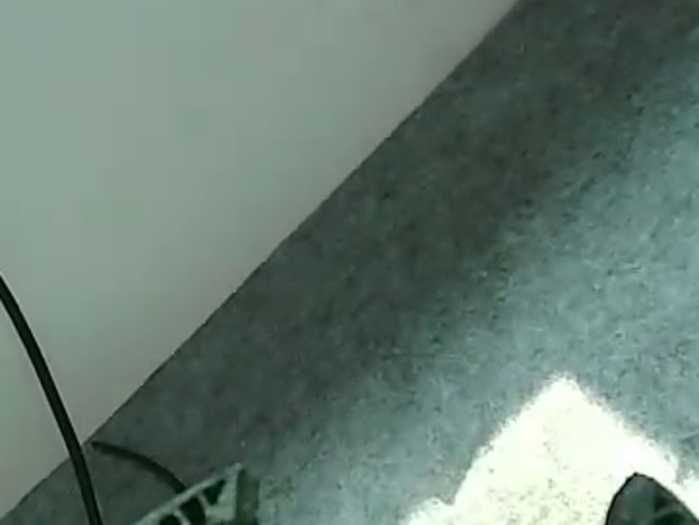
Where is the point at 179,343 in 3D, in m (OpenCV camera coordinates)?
(-0.082, 0.039, 0.413)

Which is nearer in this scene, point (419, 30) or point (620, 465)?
point (620, 465)

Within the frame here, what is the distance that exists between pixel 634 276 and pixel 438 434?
0.10 meters

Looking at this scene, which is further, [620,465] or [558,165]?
[558,165]

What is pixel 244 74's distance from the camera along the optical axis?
35.0cm

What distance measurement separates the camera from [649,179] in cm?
34.6

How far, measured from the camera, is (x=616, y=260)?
338 mm

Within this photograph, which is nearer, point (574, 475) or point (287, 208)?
point (574, 475)

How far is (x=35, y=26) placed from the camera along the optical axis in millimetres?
292

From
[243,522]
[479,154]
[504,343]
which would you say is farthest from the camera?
[479,154]

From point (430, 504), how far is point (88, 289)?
0.549ft

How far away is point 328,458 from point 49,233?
0.14 m

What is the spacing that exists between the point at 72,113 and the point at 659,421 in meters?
0.23

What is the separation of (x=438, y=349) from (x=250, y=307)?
98mm

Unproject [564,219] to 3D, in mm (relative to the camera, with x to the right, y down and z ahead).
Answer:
(86, -17, 354)

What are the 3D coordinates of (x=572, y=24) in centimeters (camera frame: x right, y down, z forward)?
(9.7, -10.3, 39.4)

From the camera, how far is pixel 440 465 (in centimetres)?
33.2

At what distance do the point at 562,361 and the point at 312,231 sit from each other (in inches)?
5.34

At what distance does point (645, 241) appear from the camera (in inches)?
13.21

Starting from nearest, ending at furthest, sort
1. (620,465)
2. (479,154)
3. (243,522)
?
(243,522) < (620,465) < (479,154)

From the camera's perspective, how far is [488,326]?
34.9 cm

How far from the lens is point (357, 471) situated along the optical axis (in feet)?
1.13

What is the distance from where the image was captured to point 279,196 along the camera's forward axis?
39.7 cm
